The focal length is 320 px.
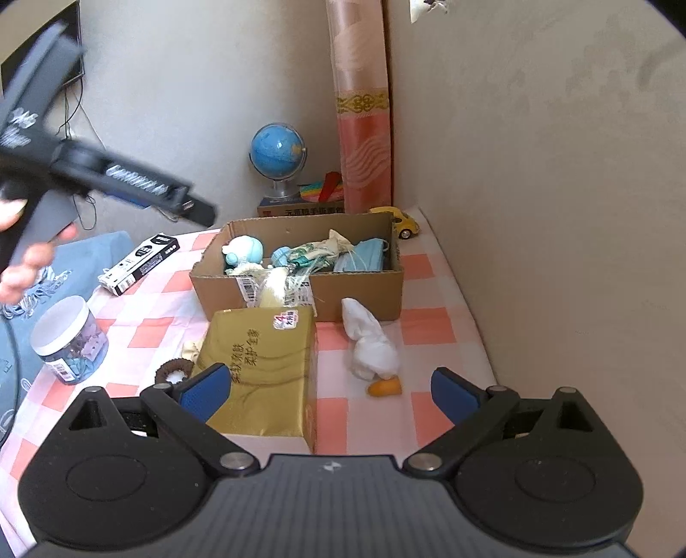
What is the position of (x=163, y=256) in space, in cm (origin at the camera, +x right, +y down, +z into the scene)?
(-29.6, -6.6, 50.5)

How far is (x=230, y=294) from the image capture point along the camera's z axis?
330 mm

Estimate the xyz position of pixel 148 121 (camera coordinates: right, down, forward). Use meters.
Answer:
(-0.823, -0.773, 1.103)

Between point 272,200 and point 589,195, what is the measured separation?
1148 mm

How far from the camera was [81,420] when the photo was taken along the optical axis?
0.204 ft

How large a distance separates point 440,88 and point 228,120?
1.060 meters

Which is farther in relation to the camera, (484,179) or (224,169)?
(224,169)

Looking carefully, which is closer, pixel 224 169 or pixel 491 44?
pixel 491 44

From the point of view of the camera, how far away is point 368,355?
0.259 meters

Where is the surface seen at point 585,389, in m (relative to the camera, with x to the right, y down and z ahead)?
(0.150, 0.057, 0.138)

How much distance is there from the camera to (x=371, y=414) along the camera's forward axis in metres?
0.253

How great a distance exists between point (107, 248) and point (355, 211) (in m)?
0.778

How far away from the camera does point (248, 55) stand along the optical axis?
96.9 centimetres

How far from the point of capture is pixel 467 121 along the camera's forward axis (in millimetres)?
298

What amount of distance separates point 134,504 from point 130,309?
45.1 centimetres

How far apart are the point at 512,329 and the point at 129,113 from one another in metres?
1.605

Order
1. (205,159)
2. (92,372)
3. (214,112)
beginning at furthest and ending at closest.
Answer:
(205,159) > (214,112) > (92,372)

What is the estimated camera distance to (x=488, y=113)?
0.242 metres

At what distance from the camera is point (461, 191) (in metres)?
0.351

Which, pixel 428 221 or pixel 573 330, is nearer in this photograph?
pixel 573 330

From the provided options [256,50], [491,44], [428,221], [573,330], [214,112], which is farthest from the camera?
[214,112]

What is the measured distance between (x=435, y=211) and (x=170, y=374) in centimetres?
43.9

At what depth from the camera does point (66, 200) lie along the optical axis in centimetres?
15.6
